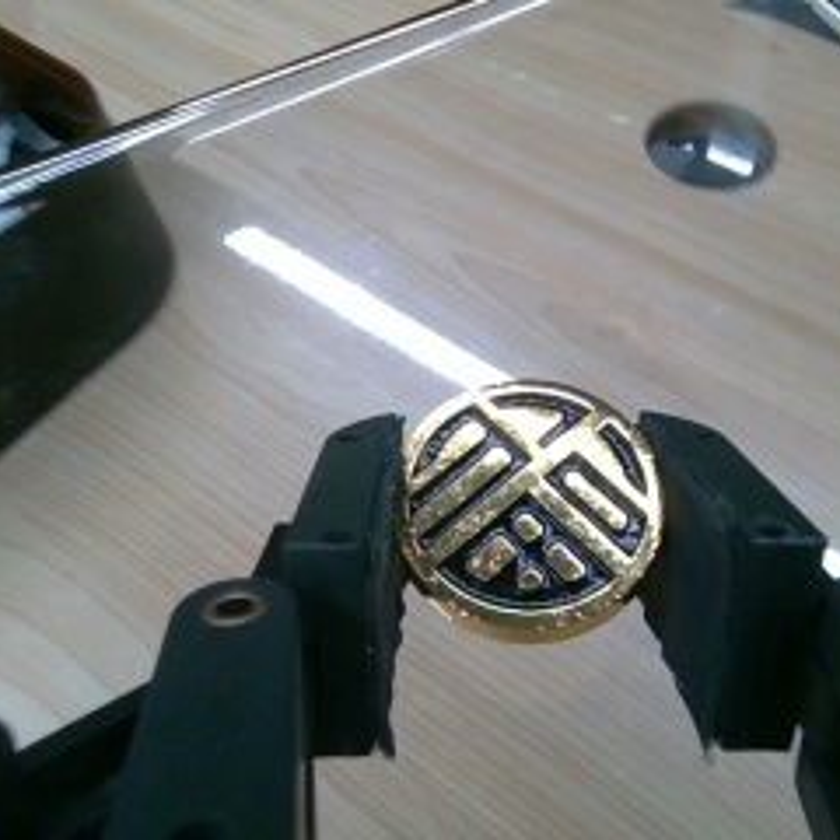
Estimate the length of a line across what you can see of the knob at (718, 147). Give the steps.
True span: about 4.9 cm
Edge pixels: (645, 147), (775, 147)
Apparent span = 775 - 645 = 130 px
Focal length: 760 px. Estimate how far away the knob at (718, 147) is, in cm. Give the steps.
Distance from the camera = focal length * true span / apparent span = 760 * 4.9 / 130 = 28.6 cm
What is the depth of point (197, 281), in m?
0.272
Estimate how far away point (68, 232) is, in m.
0.220
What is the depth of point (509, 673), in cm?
20.1
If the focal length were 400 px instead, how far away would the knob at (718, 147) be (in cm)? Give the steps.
Distance from the camera = focal length * true span / apparent span = 400 * 4.9 / 130 = 15.1 cm
